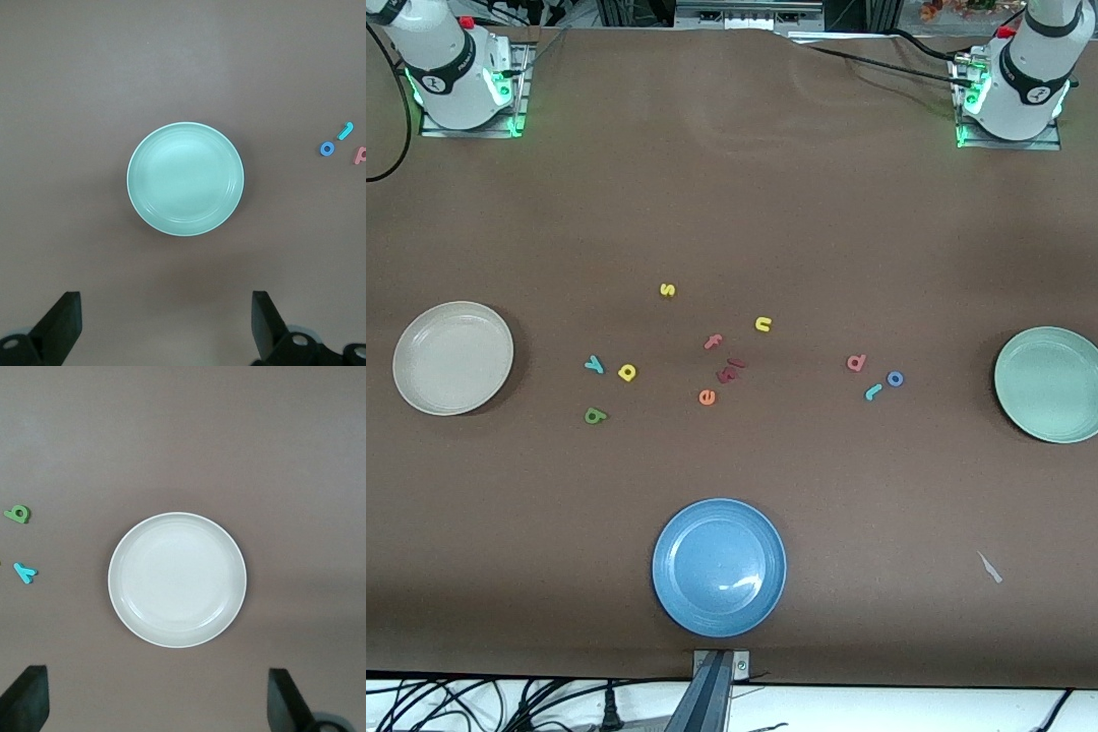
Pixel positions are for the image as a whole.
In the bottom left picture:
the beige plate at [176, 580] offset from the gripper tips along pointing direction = 39 centimeters
